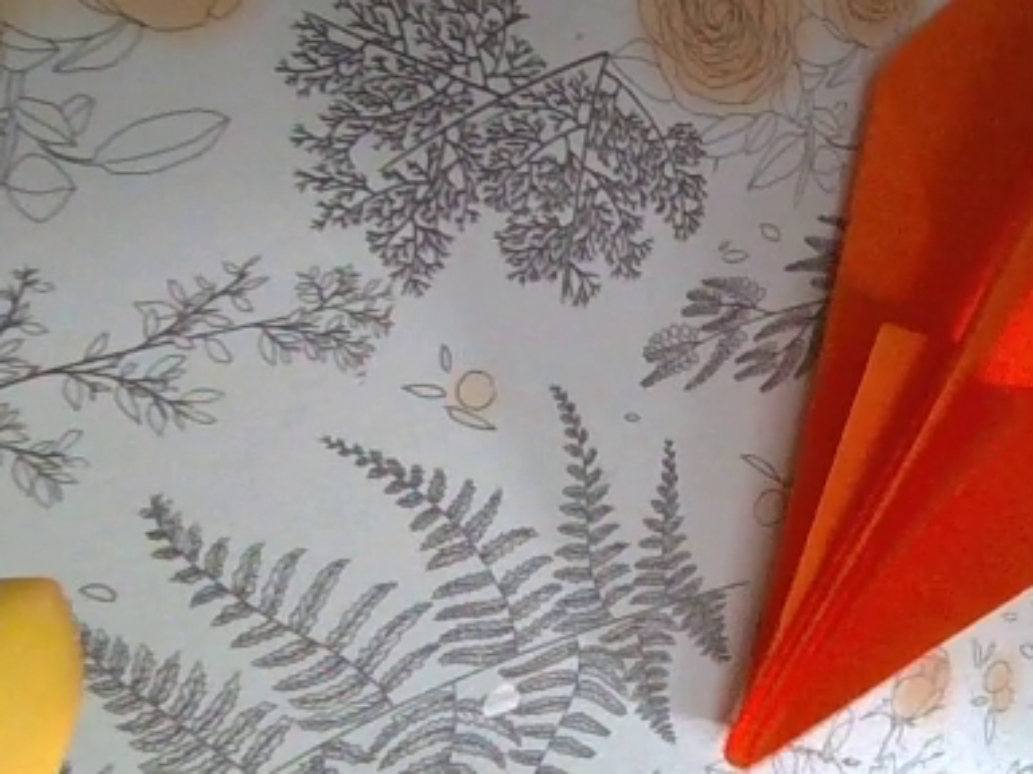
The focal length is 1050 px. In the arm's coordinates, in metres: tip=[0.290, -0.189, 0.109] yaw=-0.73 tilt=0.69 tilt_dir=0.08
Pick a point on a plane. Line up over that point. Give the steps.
Plane: pixel (1028, 345)
Going straight down, the gripper lands at: (318, 457)
Offset right in the picture ≈ 0.161 m
Offset up in the picture ≈ 0.012 m
Picture right, in the arm's axes = (cos(yaw), sin(yaw)) = (cos(-0.73), sin(-0.73)) = (0.745, -0.667)
Picture up, in the arm's axes = (-sin(yaw), cos(yaw)) = (0.667, 0.745)
Move = offset right · picture right + offset up · picture up = 0.161 · (0.745, -0.667) + 0.012 · (0.667, 0.745) = (0.128, -0.098) m
New position = tip + move = (0.290, -0.189) + (0.128, -0.098) = (0.418, -0.287) m
Length of the move = √(0.128² + (-0.098)²) = 0.161 m
Lined up before the move (within 0.02 m)? 0.161 ≥ 0.02, so no
